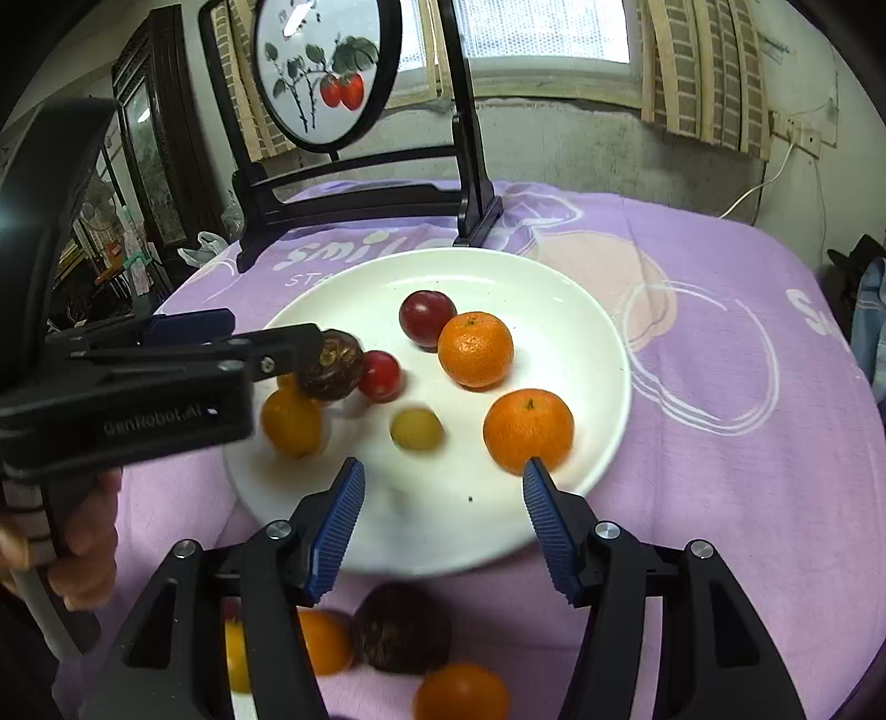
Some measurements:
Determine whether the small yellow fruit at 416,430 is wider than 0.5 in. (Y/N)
Y

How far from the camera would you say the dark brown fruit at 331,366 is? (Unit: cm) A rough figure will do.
About 17 cm

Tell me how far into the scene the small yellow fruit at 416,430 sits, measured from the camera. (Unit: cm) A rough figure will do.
About 17 cm

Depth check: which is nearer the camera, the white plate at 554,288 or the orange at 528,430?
The orange

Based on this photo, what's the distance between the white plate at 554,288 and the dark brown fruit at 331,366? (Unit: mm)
About 160 mm

